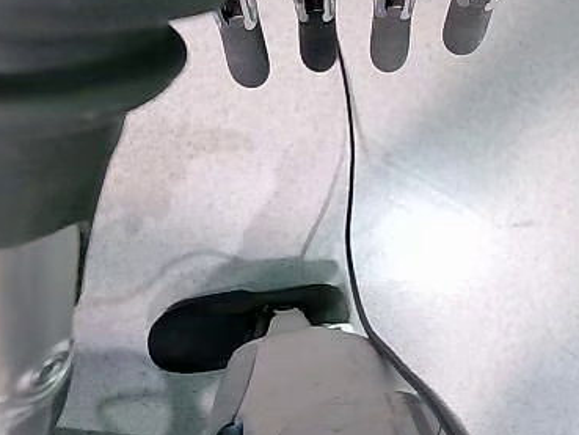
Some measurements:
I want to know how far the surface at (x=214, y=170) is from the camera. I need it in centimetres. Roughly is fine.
It's about 54 cm away.
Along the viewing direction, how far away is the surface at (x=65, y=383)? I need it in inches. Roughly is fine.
Depth: 4 in.
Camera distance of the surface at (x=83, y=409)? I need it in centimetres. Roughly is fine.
The camera is 54 cm from the surface at (x=83, y=409).
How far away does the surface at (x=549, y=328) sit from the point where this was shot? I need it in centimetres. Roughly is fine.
The camera is 55 cm from the surface at (x=549, y=328).
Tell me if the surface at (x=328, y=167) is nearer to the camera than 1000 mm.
yes
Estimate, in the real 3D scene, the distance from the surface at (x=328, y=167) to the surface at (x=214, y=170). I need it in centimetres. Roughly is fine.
My estimate is 12 cm.
